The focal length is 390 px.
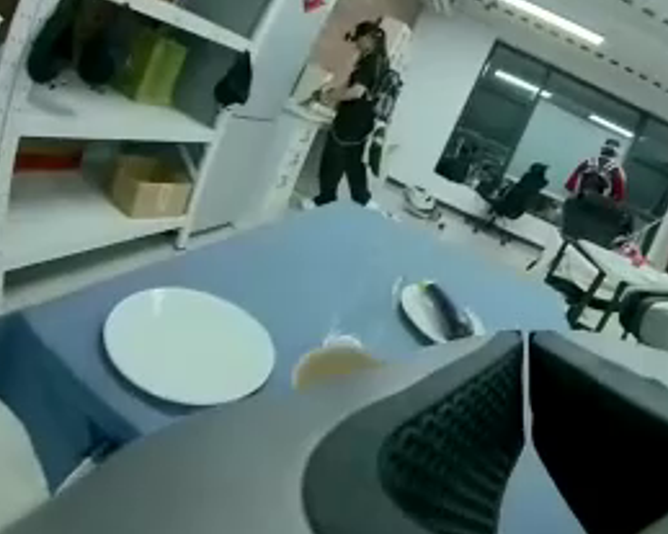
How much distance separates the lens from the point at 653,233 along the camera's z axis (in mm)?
3957

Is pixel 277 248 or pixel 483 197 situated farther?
pixel 483 197

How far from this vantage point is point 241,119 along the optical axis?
196.2cm

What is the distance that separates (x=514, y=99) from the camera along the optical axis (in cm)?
425.9

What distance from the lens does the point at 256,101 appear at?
1986mm

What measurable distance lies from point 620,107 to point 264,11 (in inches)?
177.63

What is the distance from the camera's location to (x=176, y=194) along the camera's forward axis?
1848 mm

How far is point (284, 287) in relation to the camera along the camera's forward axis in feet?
1.881

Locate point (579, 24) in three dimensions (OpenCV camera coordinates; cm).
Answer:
(218.2, -227.9, 269.8)

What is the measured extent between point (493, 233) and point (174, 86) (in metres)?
4.100

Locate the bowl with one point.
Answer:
(336, 365)

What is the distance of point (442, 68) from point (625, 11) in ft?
8.216

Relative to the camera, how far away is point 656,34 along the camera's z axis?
221.0 cm

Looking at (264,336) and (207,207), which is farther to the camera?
(207,207)

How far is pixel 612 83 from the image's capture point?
3630 mm

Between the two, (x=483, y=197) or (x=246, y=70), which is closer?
(x=246, y=70)

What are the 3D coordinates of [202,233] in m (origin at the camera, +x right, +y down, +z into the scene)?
(-0.699, -0.155, 2.250)

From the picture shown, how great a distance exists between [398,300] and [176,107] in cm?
166.8

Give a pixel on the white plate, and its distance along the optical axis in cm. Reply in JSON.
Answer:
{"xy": [186, 344], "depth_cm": 41.2}
